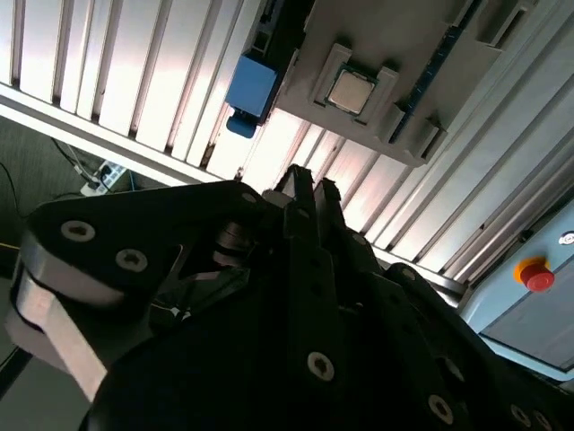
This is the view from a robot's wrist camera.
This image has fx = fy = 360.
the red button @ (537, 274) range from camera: 0.369 m
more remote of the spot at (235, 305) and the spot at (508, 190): the spot at (508, 190)
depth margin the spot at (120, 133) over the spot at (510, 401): 0.296 m
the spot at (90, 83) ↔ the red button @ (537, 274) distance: 0.498 m
